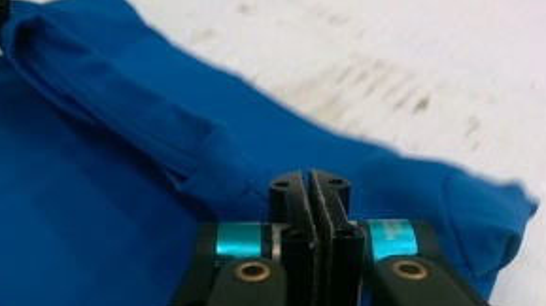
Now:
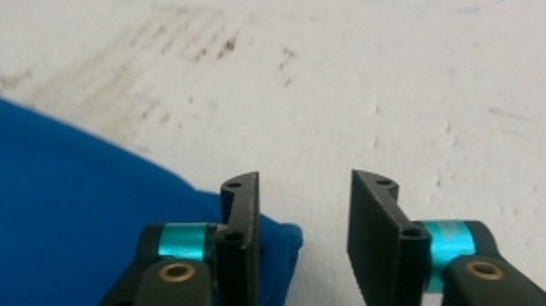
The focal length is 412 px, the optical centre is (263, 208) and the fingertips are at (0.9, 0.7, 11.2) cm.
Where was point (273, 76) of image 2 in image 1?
[462, 137]
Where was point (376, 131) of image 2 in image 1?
out of view
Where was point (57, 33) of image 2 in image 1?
[273, 54]
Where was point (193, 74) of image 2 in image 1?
[394, 119]
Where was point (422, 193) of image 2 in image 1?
out of view
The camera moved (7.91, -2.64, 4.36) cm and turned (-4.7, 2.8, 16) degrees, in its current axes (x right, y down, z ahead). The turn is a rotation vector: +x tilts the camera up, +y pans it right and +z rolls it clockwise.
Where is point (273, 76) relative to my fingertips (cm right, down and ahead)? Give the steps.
Match in image 1: (462, 137)
Lens distortion: small
Without the rotation = (462, 137) rotated by (4.7, -2.8, -16) degrees = (410, 54)
Parallax in x = 410 − 273 = 137 px
Pixels from centre = 410 − 263 = 147 px
Depth = (focal length × move right − pixels from centre × move ahead) / parallax = (412 × 7.91 − 147 × 4.36) / 137 = (3258.92 − 640.92) / 137 = 2618 / 137 = 19.1 cm
Right of the camera = (x − centre x) × depth / focal length = (273 − 263) × 19.1 / 412 = 0.5 cm
Down from the camera = (y − centre y) × depth / focal length = (76 − 208) × 19.1 / 412 = -6.1 cm
Offset = (right, down, depth) − fingertips = (0.5, -6.1, 19.1) − (0.9, 0.7, 11.2) = (-0.4, -6.8, 7.9) cm
Between the fingers? no
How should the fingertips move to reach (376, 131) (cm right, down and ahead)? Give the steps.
Match in image 1: out of view, so can't triangulate
Depth by eye ≈ 16.1 cm
Right of the camera = (x − centre x) × depth / focal length = (376 − 263) × 16.1 / 412 = 4.4 cm
Down from the camera = (y − centre y) × depth / focal length = (131 − 208) × 16.1 / 412 = -3.0 cm
Offset = (right, down, depth) − fingertips = (4.4, -3.0, 16.1) − (0.9, 0.7, 11.2) = (3.5, -3.7, 4.9) cm
Between the fingers? no
